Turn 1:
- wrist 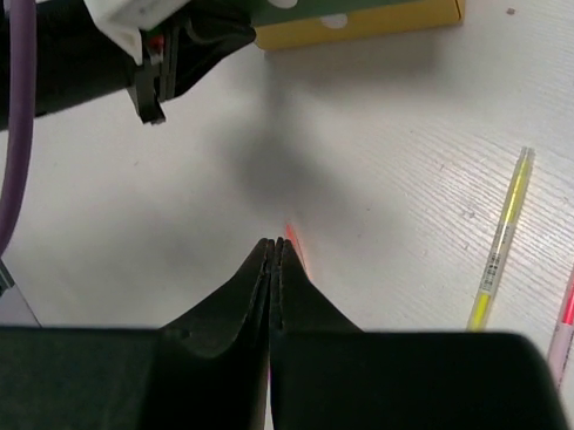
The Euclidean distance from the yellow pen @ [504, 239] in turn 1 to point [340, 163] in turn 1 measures 13.7 cm.
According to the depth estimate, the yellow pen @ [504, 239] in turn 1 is 29.4 cm from the camera.
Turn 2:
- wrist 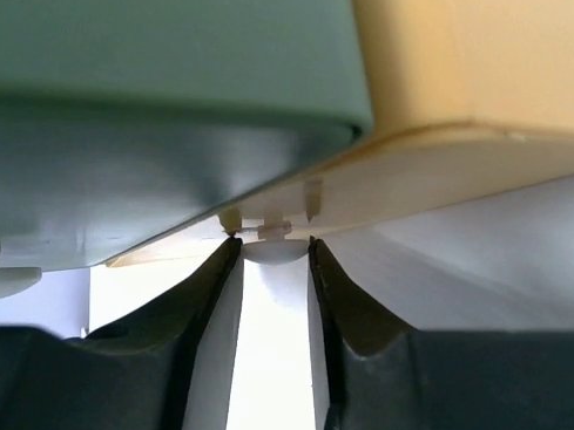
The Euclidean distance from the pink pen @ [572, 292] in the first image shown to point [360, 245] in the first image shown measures 14.0 cm.
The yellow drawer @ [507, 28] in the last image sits 6.1 cm from the camera.
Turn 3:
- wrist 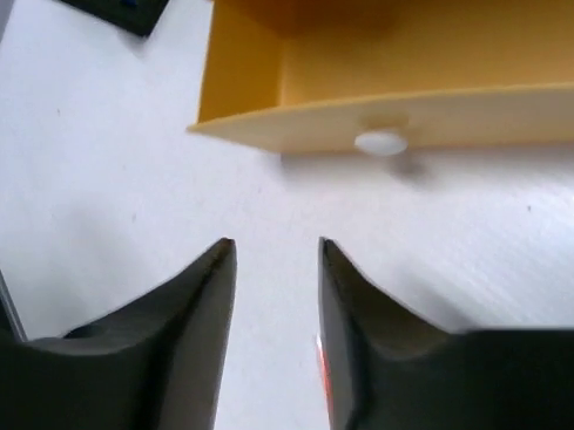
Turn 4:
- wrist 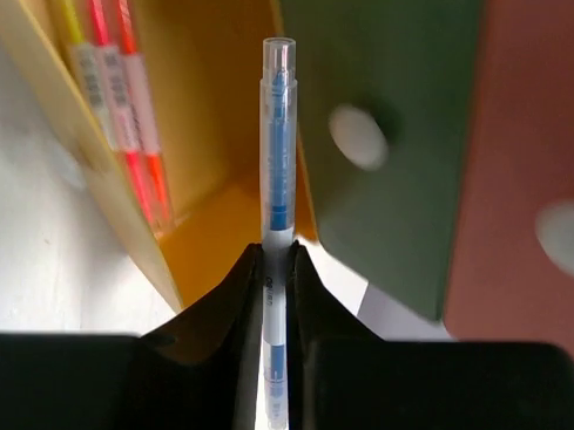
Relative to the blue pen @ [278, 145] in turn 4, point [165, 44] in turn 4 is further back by 8.4 cm.
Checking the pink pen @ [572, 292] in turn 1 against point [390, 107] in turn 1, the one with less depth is the pink pen @ [572, 292] in turn 1.
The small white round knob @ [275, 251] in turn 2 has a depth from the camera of 13.9 cm.
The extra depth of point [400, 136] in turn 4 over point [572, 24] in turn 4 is 5.5 cm.
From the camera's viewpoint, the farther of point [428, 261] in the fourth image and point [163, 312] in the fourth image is point [163, 312] in the fourth image.
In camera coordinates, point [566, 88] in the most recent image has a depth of 9.6 cm.
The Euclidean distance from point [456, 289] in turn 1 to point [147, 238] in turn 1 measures 29.3 cm.
